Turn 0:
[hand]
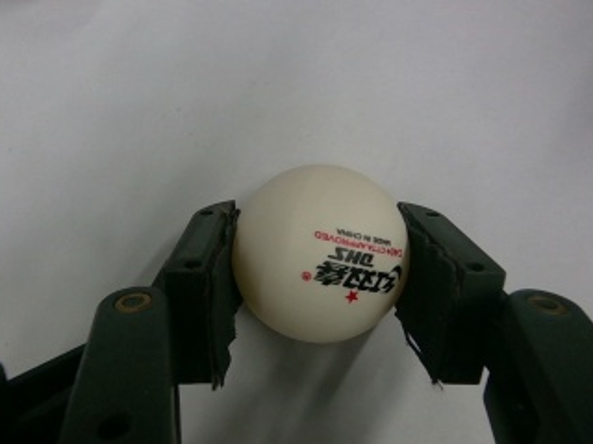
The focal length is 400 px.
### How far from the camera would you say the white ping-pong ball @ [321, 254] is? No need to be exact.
0.07 m

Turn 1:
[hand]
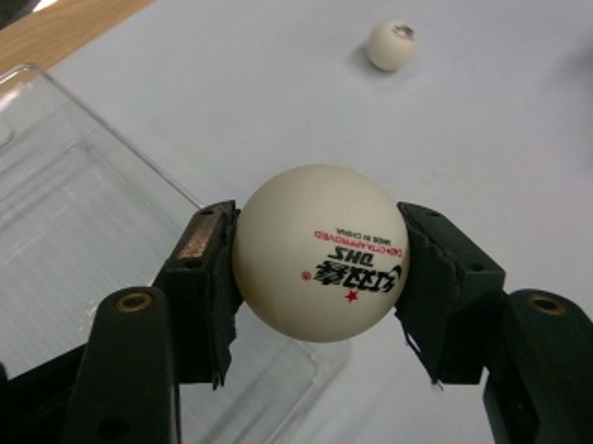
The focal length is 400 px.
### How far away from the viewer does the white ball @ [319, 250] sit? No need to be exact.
0.07 m

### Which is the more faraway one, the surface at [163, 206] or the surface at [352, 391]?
the surface at [163, 206]

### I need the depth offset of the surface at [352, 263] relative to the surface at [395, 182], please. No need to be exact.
-0.24 m

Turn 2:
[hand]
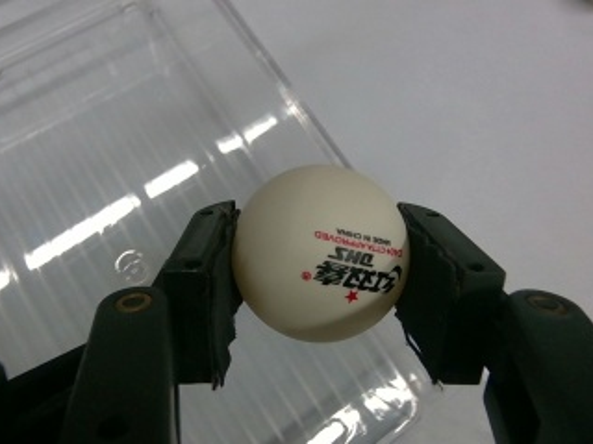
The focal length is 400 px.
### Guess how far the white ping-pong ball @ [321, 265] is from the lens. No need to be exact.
0.07 m

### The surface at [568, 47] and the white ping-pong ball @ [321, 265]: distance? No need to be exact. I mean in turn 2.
0.25 m

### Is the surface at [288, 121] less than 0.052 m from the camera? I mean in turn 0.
no

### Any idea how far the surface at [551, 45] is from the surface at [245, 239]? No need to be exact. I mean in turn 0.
0.13 m

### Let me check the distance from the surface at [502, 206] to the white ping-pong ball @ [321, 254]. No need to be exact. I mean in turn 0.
0.08 m

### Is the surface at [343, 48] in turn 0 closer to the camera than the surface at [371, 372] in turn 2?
yes

